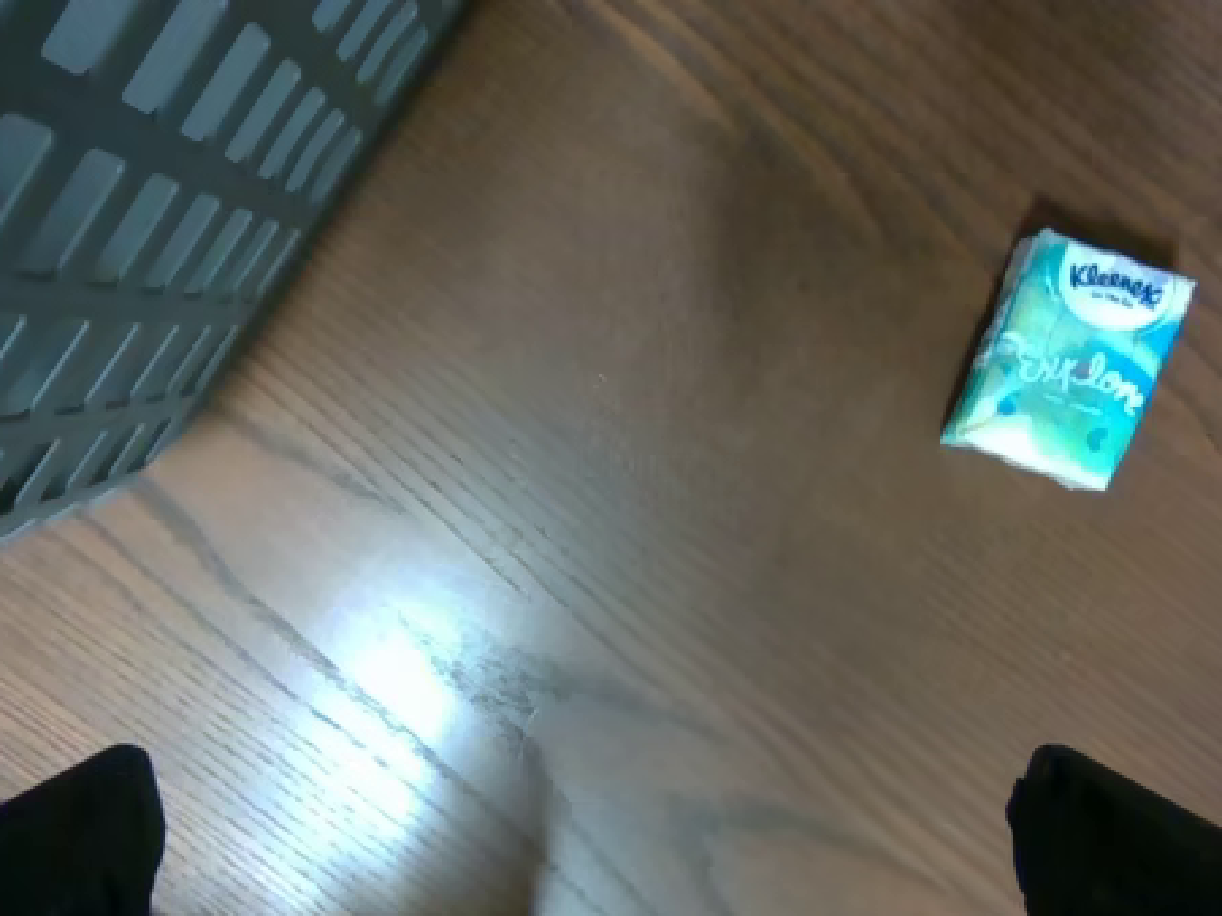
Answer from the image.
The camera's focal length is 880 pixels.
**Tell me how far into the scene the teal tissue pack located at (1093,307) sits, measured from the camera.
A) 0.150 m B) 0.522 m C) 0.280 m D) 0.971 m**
C)

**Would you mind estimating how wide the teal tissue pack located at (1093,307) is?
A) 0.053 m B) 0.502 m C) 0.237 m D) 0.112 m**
A)

